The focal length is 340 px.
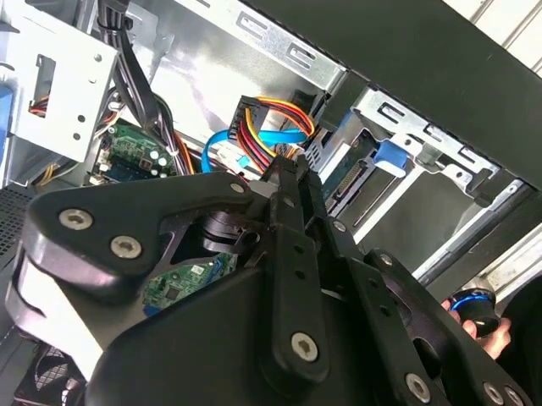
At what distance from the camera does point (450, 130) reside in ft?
0.48

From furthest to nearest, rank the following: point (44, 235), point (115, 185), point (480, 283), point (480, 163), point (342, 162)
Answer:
point (480, 283) > point (342, 162) > point (480, 163) > point (115, 185) > point (44, 235)

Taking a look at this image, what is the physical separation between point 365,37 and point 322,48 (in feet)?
0.06

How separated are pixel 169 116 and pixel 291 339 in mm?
221

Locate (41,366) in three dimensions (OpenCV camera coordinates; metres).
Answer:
(-0.228, 0.165, 0.331)

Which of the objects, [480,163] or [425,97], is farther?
[480,163]

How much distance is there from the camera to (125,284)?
0.06 meters

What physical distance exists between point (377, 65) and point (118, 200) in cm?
10.9

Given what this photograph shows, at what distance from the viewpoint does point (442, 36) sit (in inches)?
4.97

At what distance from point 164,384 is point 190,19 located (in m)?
0.29

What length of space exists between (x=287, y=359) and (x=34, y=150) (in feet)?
0.66

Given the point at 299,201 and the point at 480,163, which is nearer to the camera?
the point at 299,201

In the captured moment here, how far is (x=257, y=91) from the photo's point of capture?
1.012ft

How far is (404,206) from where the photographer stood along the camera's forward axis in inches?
10.67

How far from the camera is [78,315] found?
2.39 inches

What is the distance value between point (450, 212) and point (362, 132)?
0.08m

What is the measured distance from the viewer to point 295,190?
130 mm

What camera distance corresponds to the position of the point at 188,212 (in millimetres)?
92

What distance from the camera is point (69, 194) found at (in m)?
0.07

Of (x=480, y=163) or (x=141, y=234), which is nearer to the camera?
(x=141, y=234)

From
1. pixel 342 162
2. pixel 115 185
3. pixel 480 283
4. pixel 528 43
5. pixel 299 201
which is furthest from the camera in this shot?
pixel 480 283

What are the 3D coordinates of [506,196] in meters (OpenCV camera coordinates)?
(0.122, -0.002, 0.171)

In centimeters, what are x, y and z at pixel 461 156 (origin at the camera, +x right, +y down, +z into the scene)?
(9.1, -2.1, 15.8)
